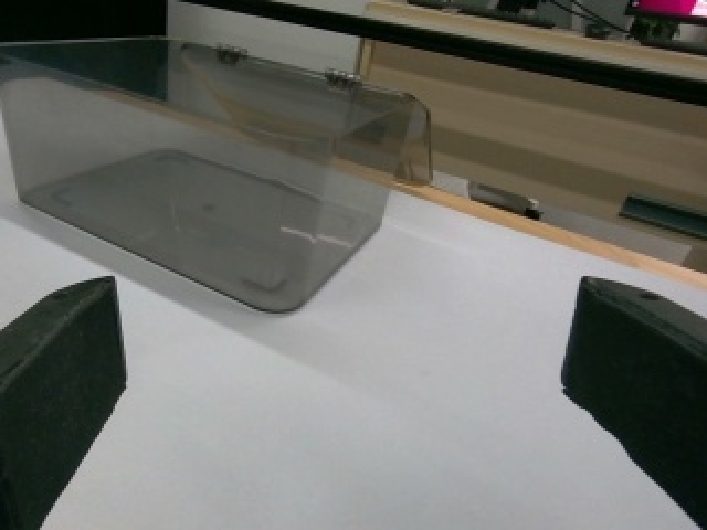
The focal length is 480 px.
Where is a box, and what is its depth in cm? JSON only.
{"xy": [217, 157], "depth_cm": 22.9}
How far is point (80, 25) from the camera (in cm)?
131.2
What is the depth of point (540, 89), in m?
1.241
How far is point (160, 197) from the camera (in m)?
0.259
